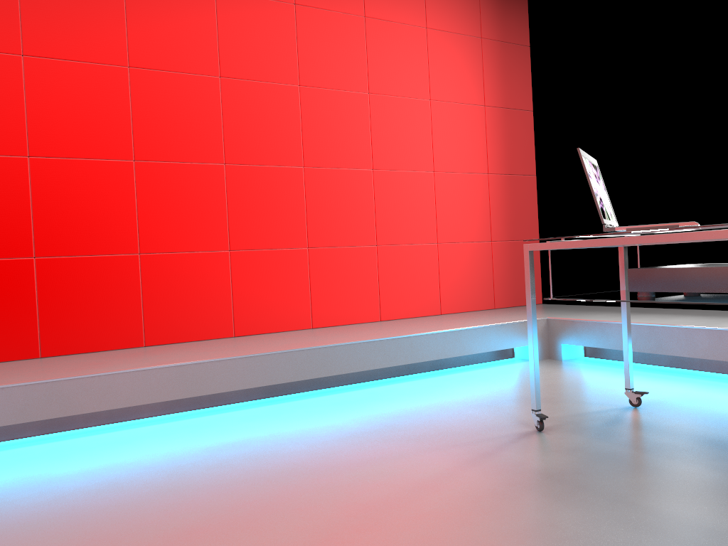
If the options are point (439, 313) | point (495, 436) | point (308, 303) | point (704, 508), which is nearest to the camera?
point (704, 508)

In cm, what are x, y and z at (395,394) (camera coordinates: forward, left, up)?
(304, -15, -58)

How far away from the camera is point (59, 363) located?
2897 millimetres

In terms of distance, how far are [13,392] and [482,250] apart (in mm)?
3186

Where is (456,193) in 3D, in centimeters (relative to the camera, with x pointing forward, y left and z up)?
(449, -66, 57)

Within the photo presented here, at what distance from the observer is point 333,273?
3.98 meters

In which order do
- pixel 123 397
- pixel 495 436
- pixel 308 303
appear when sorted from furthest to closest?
1. pixel 308 303
2. pixel 123 397
3. pixel 495 436

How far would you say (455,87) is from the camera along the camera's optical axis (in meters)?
4.50

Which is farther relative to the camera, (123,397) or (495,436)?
(123,397)

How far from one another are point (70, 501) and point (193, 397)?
44.1 inches

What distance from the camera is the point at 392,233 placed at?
421cm

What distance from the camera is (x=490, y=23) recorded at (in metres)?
4.68

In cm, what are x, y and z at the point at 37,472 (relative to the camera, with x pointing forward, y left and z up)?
(209, 108, -66)

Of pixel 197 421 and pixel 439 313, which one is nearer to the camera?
pixel 197 421

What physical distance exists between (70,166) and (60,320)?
30.9 inches

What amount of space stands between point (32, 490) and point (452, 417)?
150 cm

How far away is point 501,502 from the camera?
163 cm

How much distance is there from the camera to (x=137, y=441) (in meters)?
2.42

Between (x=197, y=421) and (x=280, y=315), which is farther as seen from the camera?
(x=280, y=315)

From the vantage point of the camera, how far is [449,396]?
293 cm

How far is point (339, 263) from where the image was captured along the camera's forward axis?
13.1 feet

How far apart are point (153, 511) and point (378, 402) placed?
134 centimetres

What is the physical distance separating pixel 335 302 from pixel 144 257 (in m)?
1.19
